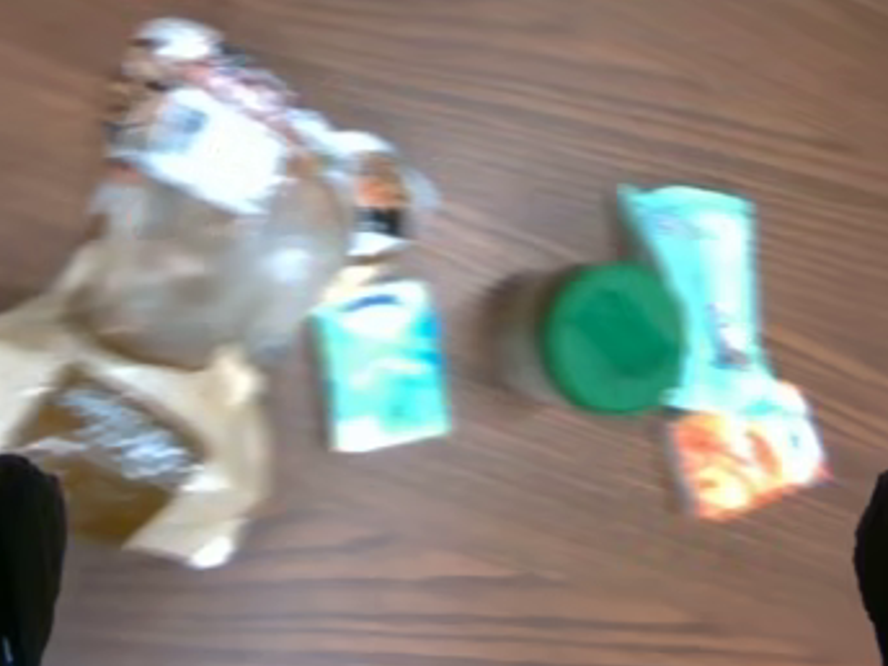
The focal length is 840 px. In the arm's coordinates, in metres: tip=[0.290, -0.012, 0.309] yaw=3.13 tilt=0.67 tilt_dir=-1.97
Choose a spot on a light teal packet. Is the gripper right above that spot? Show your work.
Light teal packet: pixel (380, 326)
Where the gripper would land: (264, 386)
Offset right in the picture ~ 0.053 m
Offset up in the picture ~ 0.028 m
Picture right, in the arm's axes = (cos(yaw), sin(yaw)) = (cos(3.13), sin(3.13)) = (-1.000, 0.012)
Picture up, in the arm's axes = (-sin(yaw), cos(yaw)) = (-0.012, -1.000)
Move = offset right * picture right + offset up * picture up = 0.053 * (-1.000, 0.012) + 0.028 * (-0.012, -1.000) = (-0.053, -0.027) m
New position = tip + move = (0.290, -0.012) + (-0.053, -0.027) = (0.237, -0.039) m
Distance to move = sqrt((-0.053)**2 + (-0.027)**2) = 0.059 m
Lined up (within 0.02 m)? 0.059 >= 0.02, so no
